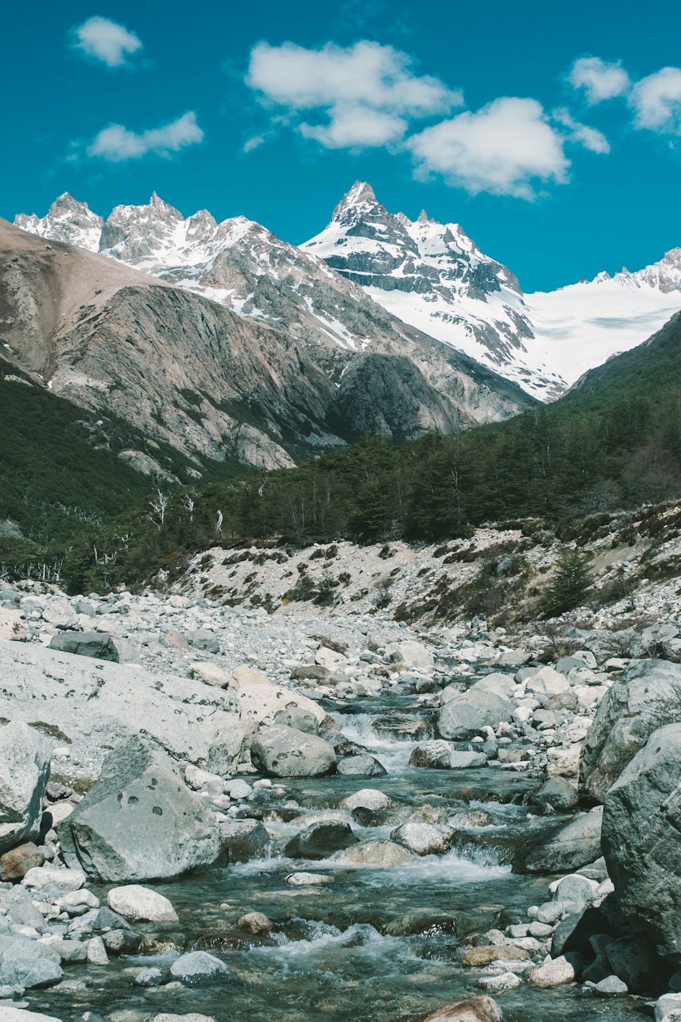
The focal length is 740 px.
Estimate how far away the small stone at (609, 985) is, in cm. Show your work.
Edges: (594, 991), (627, 985)
True size ≈ 33.8 cm
Size in the image = sqrt((627 - 594)^2 + (991 - 985)^2) = 34 px
Depth = focal length * true size / size in the image = 740 * 33.8 / 34 = 735.6 cm
